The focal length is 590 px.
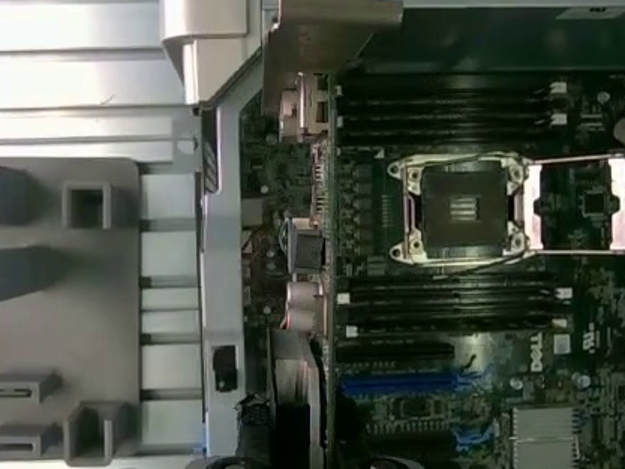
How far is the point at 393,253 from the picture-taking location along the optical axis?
40.2 centimetres

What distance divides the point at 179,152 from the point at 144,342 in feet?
0.445

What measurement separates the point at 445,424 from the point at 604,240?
16.7 centimetres

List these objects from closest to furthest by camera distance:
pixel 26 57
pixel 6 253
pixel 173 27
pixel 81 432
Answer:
pixel 173 27 < pixel 6 253 < pixel 81 432 < pixel 26 57

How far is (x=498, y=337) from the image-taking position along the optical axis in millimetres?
412

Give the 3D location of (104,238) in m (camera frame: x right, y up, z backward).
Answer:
(-0.144, -0.003, -0.398)

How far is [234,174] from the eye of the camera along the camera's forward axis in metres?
0.259

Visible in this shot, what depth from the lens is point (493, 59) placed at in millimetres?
374

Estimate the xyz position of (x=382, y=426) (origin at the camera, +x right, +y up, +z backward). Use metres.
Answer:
(0.048, -0.131, -0.403)

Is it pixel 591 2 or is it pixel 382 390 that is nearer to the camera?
pixel 591 2

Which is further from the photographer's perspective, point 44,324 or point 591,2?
point 44,324

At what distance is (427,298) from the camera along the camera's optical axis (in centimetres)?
40.4

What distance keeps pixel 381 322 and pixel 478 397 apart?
0.086 meters

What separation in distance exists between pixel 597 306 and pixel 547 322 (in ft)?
0.131

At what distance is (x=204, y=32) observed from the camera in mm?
241

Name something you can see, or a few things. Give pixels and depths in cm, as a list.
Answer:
- gpu (300, 403): 13.9 cm

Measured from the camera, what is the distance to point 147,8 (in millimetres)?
404

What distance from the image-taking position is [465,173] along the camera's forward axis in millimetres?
405
